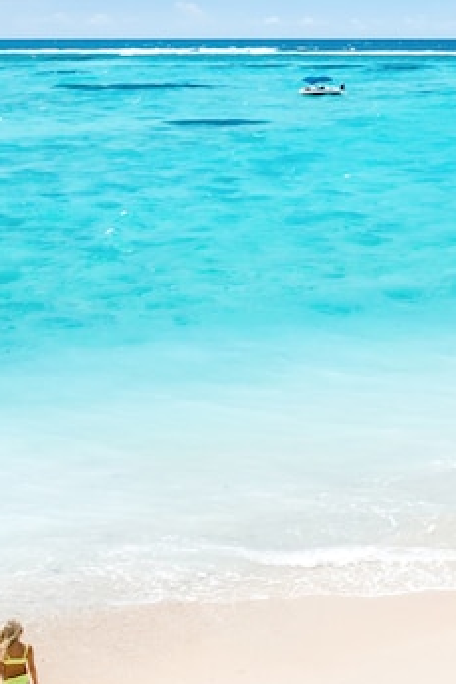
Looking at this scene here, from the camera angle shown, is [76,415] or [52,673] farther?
[76,415]

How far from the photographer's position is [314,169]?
179 feet

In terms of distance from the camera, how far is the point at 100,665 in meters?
11.2

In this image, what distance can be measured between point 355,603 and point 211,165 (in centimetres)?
4458

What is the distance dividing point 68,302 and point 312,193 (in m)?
21.6

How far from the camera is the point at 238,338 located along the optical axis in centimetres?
2479

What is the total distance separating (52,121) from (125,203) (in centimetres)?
3603

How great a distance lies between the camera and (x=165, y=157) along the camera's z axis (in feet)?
192

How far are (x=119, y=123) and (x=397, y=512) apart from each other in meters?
65.4

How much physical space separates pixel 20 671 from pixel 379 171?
155 feet

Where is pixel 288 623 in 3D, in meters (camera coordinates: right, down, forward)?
(0.72, 3.34, 12.02)

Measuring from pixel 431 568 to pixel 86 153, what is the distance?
49.8m

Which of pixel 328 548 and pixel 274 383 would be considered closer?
pixel 328 548

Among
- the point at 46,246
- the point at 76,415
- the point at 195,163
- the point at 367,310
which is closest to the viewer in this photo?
the point at 76,415

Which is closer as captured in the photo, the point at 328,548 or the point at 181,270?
the point at 328,548

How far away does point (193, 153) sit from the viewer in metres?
60.3

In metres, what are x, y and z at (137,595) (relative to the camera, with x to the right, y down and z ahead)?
(-1.12, 3.14, 12.52)

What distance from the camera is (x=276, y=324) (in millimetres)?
25860

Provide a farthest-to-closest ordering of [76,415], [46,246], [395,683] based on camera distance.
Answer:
[46,246], [76,415], [395,683]

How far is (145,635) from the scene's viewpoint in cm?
1174

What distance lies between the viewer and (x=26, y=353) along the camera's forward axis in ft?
76.0

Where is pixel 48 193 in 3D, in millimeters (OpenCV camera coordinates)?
(-8038, -6647, 45930)

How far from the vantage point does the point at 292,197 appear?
45.8 meters
